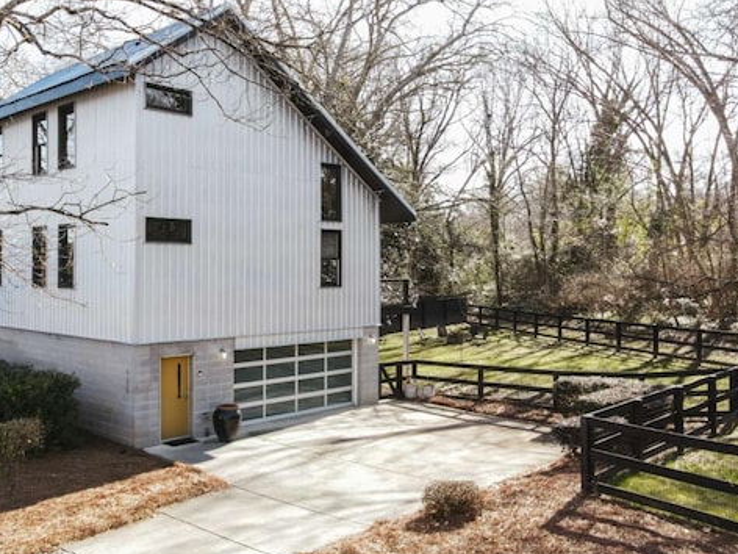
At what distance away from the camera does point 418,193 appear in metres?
28.8

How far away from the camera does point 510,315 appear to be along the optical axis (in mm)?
31427

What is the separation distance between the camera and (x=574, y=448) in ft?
40.2

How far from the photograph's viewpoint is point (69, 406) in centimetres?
1389

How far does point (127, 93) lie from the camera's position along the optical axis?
13618 mm

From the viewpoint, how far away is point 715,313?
1823 centimetres

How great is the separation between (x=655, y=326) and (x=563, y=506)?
13.7m

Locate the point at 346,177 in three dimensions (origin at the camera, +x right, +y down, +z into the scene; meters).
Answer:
(-0.56, -2.42, 17.51)

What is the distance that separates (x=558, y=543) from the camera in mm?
8528

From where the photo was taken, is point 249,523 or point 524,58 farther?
point 524,58

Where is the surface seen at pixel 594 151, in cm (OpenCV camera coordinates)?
(1091, -611, 3560)

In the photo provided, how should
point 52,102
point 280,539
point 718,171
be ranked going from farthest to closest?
point 718,171
point 52,102
point 280,539

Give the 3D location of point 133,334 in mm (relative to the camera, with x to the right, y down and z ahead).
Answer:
(-4491, 1090, 13570)

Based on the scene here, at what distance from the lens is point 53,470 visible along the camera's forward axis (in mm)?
12330

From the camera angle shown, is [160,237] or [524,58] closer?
[160,237]

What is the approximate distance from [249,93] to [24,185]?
242 inches

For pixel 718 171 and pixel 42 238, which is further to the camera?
pixel 718 171

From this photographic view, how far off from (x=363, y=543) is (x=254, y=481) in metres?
3.53

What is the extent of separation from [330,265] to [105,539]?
9.33 metres

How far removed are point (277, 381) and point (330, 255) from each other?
3.20 meters

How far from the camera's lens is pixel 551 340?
27086 mm

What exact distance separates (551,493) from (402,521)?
2.34m

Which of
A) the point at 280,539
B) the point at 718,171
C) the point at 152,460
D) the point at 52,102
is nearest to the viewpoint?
the point at 280,539
